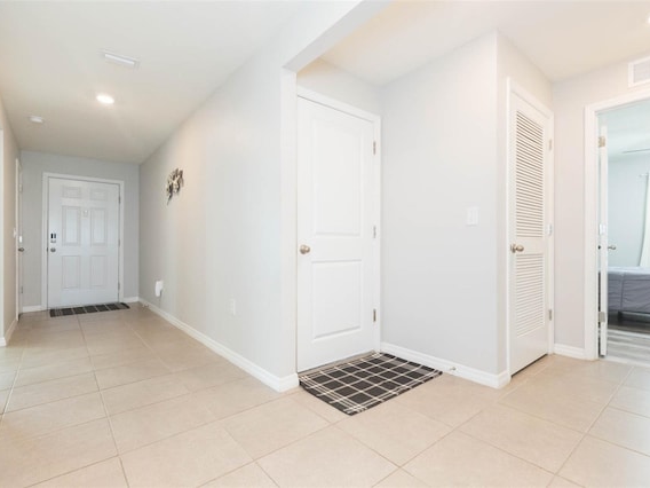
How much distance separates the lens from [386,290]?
9.43 feet

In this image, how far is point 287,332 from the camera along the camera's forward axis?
2.23 metres

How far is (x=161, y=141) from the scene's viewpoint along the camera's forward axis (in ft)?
14.4

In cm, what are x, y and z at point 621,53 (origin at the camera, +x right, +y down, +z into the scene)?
(208, -133, 237)

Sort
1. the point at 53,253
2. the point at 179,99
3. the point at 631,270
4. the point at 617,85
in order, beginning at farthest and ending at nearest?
the point at 53,253 → the point at 631,270 → the point at 179,99 → the point at 617,85

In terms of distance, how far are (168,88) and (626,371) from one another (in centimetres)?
412

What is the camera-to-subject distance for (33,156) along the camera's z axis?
493cm

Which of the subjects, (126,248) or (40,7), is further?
(126,248)

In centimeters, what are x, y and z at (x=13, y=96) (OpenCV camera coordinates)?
(-272, -128, 310)

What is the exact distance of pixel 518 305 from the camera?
7.83 feet

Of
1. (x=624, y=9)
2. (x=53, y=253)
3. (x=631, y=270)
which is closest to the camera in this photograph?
(x=624, y=9)

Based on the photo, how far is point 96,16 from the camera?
2049 millimetres

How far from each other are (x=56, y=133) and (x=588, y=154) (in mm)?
5401

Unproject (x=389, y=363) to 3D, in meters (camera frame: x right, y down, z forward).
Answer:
(0.49, 0.90, 2.60)

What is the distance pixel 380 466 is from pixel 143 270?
193 inches

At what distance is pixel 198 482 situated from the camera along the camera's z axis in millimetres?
1328

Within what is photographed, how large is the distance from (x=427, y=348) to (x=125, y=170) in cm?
533

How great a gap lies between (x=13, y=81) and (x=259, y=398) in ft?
10.3

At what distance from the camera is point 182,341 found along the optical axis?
3.27 metres

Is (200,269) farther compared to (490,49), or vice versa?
(200,269)

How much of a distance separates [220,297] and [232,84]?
1733mm

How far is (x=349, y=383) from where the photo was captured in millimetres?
2256
